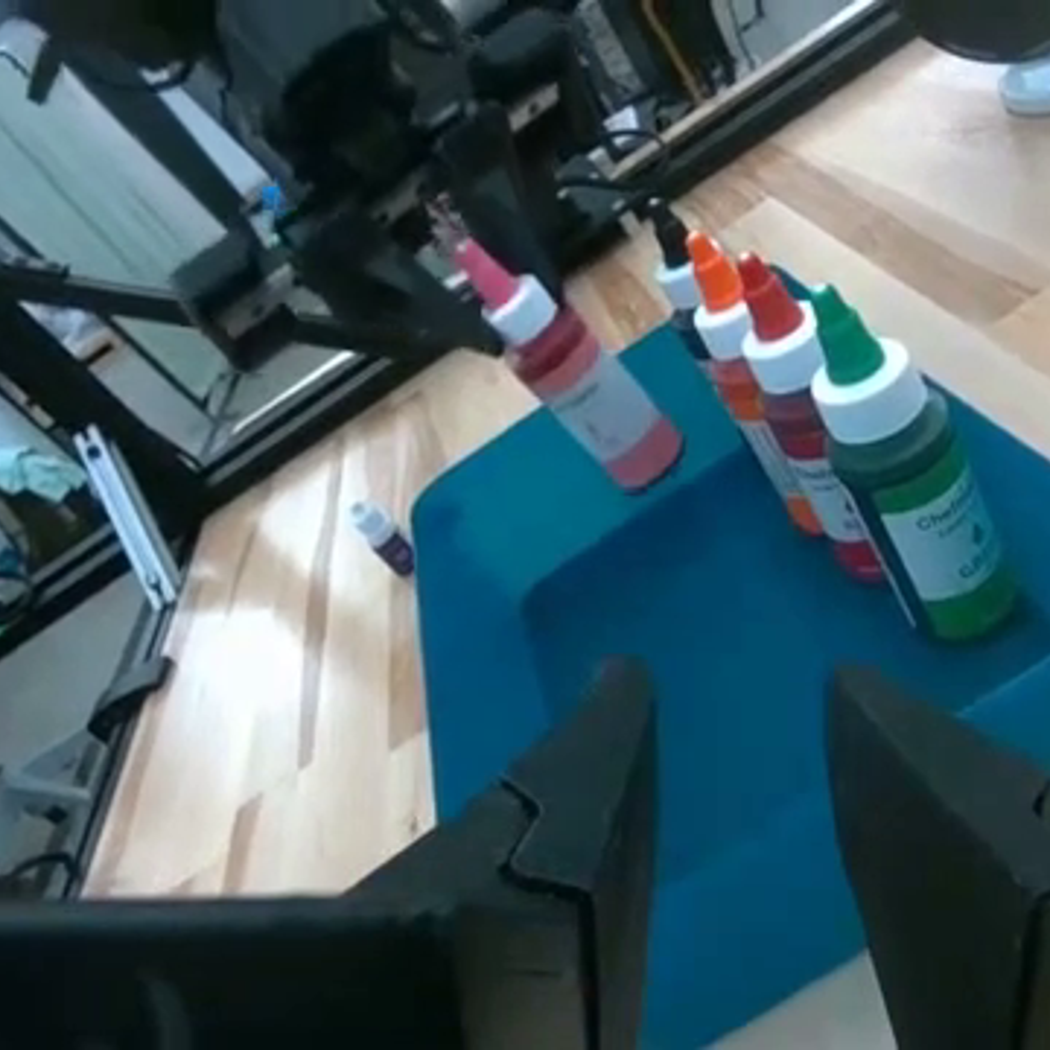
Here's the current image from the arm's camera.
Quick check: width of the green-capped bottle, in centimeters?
3.1cm
